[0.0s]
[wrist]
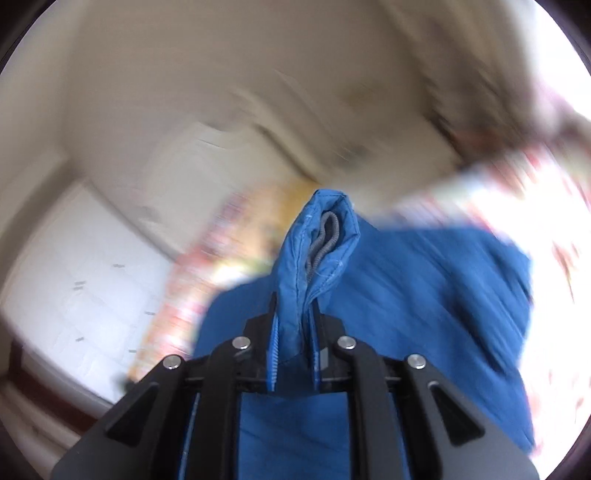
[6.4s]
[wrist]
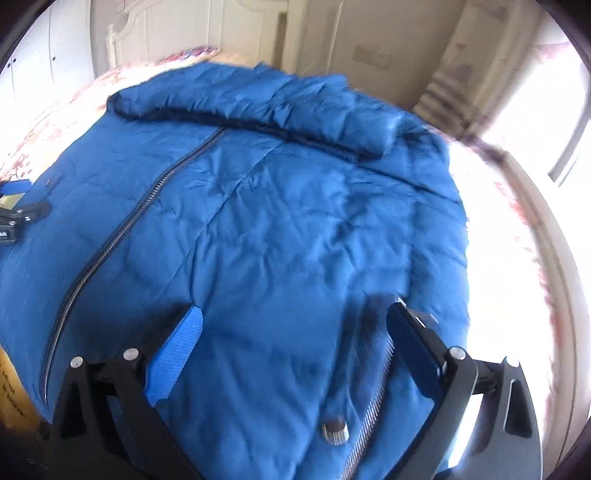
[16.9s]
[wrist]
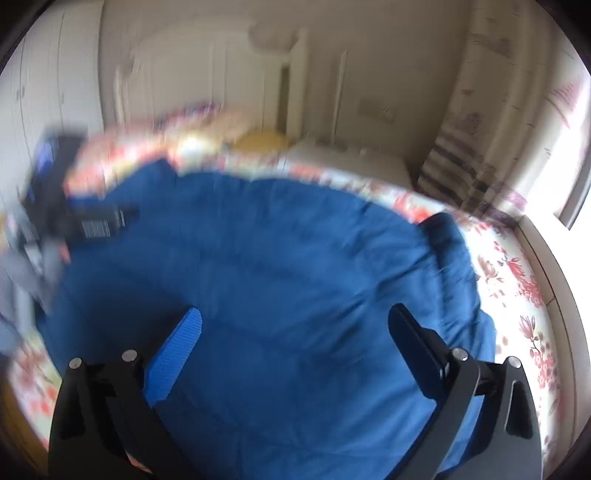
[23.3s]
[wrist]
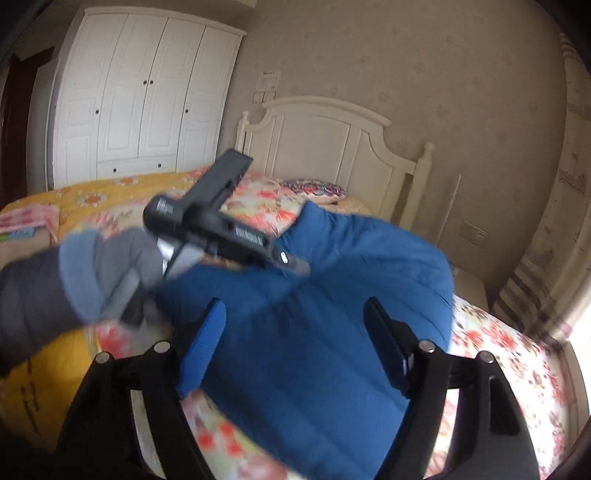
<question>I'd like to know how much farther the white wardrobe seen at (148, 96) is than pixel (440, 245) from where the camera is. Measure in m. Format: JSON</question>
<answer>{"estimate_m": 0.263}</answer>
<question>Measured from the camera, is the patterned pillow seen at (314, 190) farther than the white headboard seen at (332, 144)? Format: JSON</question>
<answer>{"estimate": false}</answer>
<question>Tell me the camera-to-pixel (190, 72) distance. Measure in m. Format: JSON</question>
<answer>{"estimate_m": 1.433}</answer>
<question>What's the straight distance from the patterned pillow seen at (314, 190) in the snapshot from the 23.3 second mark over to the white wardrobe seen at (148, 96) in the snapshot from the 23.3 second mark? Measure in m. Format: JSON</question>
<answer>{"estimate_m": 1.607}</answer>
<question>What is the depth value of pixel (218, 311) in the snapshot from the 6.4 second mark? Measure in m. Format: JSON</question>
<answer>{"estimate_m": 0.122}</answer>
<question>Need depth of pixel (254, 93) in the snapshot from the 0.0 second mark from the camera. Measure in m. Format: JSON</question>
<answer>{"estimate_m": 0.848}</answer>
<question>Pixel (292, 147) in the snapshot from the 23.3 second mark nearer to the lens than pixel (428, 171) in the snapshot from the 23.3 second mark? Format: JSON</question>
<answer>{"estimate": false}</answer>
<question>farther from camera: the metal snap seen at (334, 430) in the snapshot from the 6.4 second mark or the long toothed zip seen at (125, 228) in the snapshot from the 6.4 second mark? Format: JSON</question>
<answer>{"estimate": "long toothed zip"}</answer>
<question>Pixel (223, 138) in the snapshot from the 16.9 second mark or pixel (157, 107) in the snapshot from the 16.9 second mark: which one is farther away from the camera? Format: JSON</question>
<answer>{"estimate": "pixel (157, 107) in the snapshot from the 16.9 second mark"}</answer>
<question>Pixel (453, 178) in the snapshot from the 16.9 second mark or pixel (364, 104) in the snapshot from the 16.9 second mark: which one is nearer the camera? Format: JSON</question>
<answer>{"estimate": "pixel (453, 178) in the snapshot from the 16.9 second mark"}</answer>
